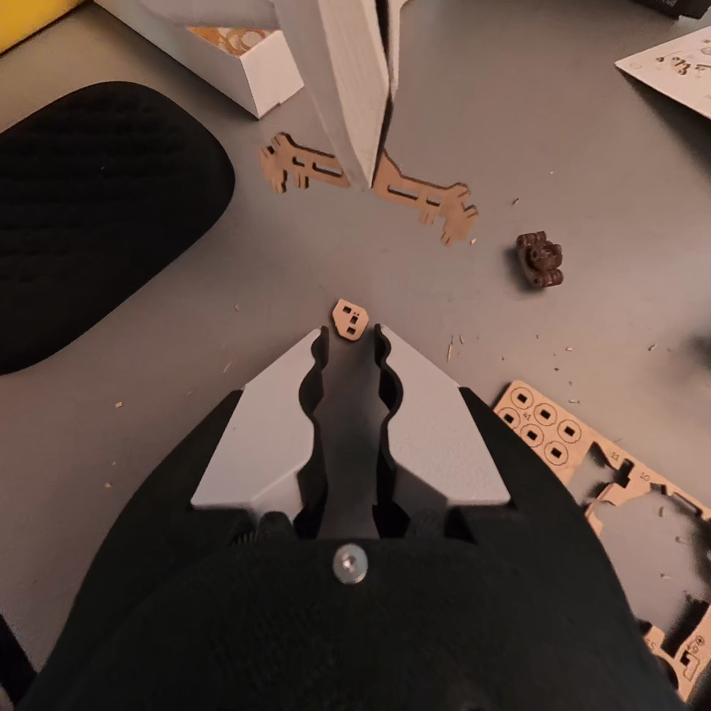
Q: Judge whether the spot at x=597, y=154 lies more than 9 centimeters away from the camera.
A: yes
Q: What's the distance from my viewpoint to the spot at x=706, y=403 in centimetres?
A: 14.4 centimeters
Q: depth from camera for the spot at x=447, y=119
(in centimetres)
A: 19.4 centimeters
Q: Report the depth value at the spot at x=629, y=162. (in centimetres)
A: 18.3 centimeters
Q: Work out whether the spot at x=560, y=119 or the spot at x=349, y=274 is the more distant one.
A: the spot at x=560, y=119
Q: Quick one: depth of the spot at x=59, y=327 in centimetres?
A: 14.9 centimeters
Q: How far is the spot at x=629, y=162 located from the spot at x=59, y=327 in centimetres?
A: 33.5 centimeters
